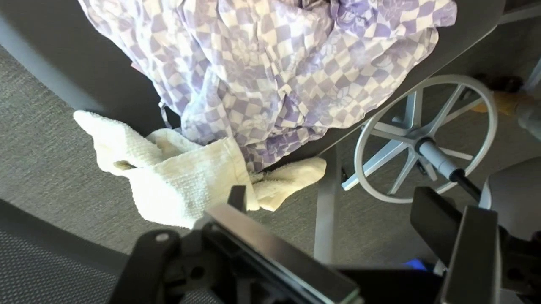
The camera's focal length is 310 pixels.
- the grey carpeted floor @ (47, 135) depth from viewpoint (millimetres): 1155
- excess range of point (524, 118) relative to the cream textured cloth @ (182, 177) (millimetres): 866
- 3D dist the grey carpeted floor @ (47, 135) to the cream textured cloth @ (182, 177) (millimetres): 1104
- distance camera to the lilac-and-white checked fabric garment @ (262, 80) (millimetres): 330
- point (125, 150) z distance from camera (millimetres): 338
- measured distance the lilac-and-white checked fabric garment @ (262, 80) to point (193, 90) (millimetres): 76
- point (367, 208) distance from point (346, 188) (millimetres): 242
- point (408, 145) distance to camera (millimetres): 1309
